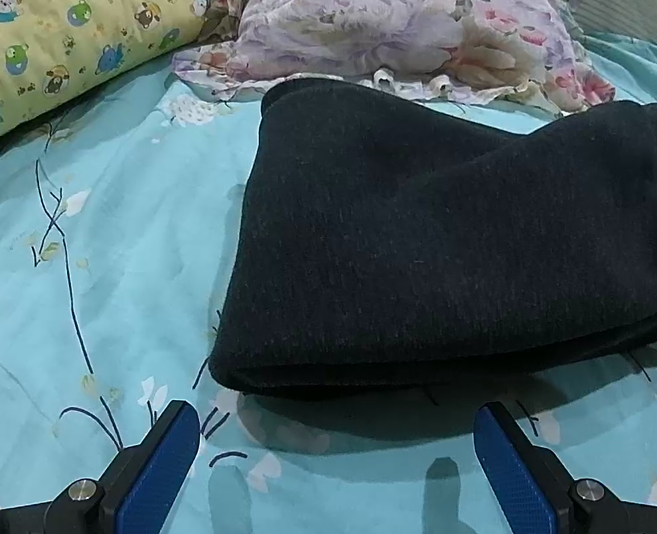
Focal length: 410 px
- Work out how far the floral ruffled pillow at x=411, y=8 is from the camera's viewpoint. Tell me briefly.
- Depth: 336 millimetres.
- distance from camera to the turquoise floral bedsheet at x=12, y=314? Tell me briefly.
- 166 millimetres, roughly.
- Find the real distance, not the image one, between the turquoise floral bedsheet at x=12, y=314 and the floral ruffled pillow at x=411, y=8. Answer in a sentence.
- My estimate is 406 millimetres.
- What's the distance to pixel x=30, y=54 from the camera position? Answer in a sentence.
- I'd estimate 235 millimetres.
